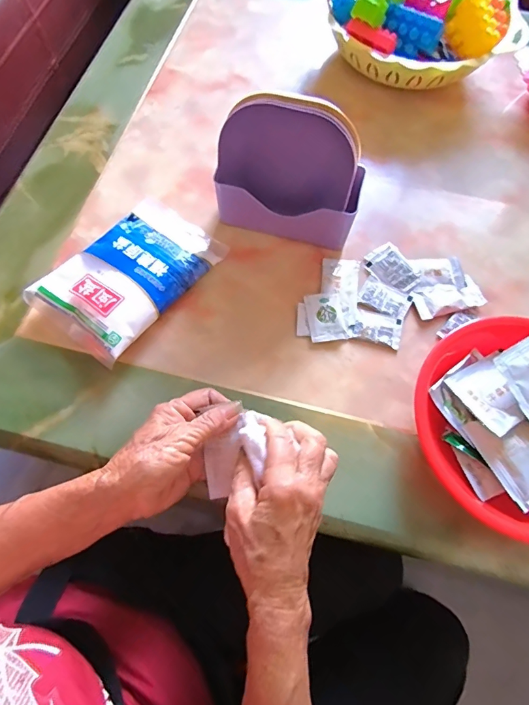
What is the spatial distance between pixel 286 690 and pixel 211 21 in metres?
0.779

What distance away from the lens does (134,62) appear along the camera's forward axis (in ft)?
1.876

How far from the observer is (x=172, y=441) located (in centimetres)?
32.0

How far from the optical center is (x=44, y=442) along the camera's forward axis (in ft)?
1.242

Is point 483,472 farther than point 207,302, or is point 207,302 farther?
point 207,302

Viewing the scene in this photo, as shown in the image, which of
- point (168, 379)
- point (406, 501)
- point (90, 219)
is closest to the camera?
point (406, 501)

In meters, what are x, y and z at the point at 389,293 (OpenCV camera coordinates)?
(0.129, -0.061, 0.443)

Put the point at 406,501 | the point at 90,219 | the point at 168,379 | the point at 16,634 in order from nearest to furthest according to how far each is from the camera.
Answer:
1. the point at 16,634
2. the point at 406,501
3. the point at 168,379
4. the point at 90,219

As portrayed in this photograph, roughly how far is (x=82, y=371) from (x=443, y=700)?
0.464 m

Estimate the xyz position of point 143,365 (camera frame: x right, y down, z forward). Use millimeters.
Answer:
(-116, 12, 410)

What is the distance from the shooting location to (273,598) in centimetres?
27.6

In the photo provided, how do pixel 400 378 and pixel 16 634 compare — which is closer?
pixel 16 634

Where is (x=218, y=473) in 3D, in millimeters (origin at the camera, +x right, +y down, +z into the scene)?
(-38, 101, 357)

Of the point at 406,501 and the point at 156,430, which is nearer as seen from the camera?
the point at 156,430

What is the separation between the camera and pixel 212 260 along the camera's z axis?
17.59 inches

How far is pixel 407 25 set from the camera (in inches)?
19.34

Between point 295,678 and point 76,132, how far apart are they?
58.7cm

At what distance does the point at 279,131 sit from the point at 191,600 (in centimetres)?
44.9

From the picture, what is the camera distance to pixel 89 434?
1.252 feet

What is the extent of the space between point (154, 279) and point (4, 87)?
72.9 cm

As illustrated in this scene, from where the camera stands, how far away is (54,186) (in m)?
0.485

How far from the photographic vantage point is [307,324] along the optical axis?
0.424 metres

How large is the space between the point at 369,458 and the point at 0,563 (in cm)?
29.3
